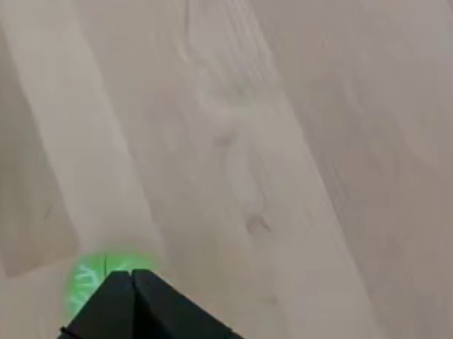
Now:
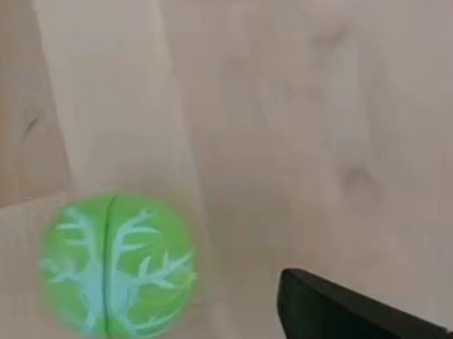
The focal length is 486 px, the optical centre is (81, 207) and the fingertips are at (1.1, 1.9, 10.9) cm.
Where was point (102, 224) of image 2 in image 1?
[102, 271]
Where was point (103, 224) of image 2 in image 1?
[103, 271]
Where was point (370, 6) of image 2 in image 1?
[246, 119]
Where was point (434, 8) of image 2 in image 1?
[284, 118]
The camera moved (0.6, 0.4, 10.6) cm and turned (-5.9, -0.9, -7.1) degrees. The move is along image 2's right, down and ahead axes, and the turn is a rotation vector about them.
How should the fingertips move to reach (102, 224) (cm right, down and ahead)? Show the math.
In image 1: (102, 271)
Lens distortion: small
With the camera's turn undone = (102, 271) rotated by (5.9, 0.9, 7.1) degrees = (105, 223)
Disparity in x = 105 - 102 = 3 px, too small to triangulate
Depth by eye ≈ 15.3 cm
Right of the camera = (x - centre x) × depth / focal length = (102 - 81) × 15.3 / 486 = 0.7 cm
Down from the camera = (y - centre y) × depth / focal length = (224 - 207) × 15.3 / 486 = 0.5 cm
From the fingertips = (right, down, depth) - fingertips = (0.7, 0.5, 15.3) - (1.1, 1.9, 10.9) = (-0.4, -1.4, 4.4) cm
Would the fingertips close on that exact spot? no
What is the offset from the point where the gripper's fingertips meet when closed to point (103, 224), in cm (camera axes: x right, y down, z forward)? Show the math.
In image 1: (103, 271)
Lens distortion: small
With the camera's turn undone = (103, 271) rotated by (5.9, 0.9, 7.1) degrees = (105, 223)
Disparity in x = 105 - 103 = 2 px, too small to triangulate
Depth by eye ≈ 15.3 cm
Right of the camera = (x - centre x) × depth / focal length = (103 - 81) × 15.3 / 486 = 0.7 cm
Down from the camera = (y - centre y) × depth / focal length = (224 - 207) × 15.3 / 486 = 0.5 cm
From the fingertips = (right, down, depth) - fingertips = (0.7, 0.5, 15.3) - (1.1, 1.9, 10.9) = (-0.4, -1.4, 4.4) cm
Would the fingertips close on that exact spot? no
